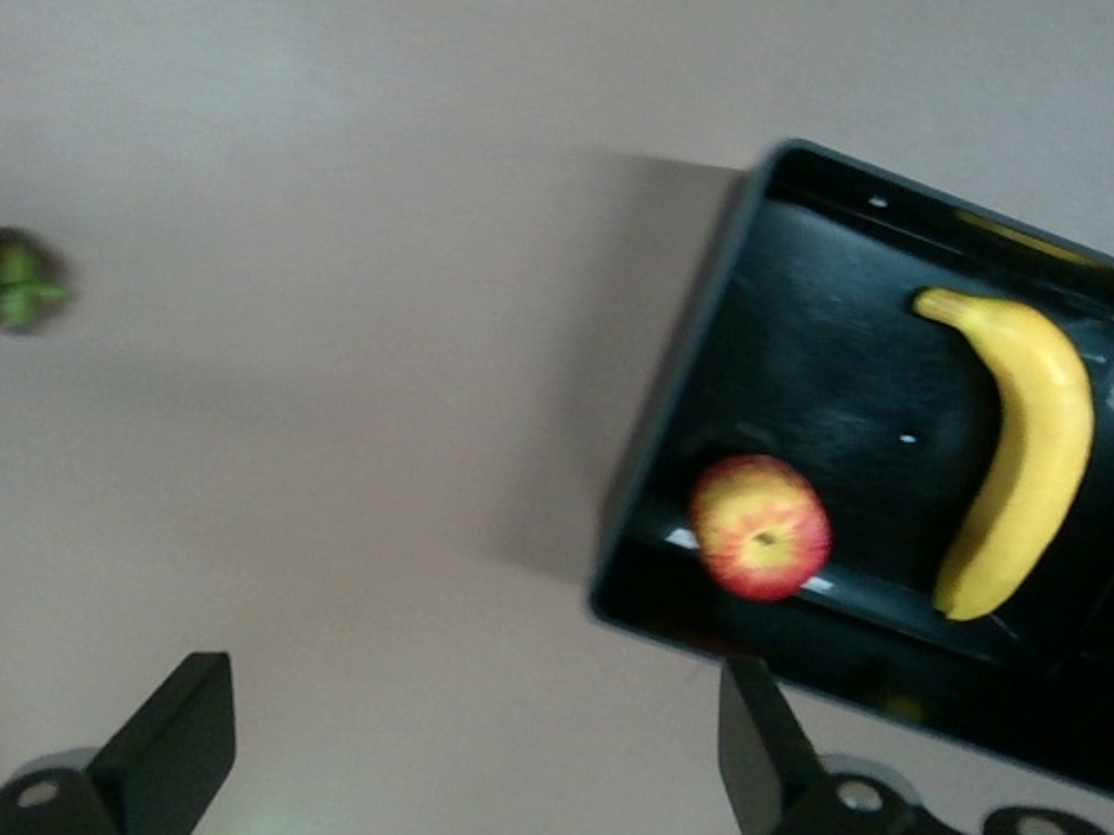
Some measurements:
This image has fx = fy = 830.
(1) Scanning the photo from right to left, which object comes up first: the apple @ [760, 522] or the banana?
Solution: the banana
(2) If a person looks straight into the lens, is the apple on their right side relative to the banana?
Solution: yes
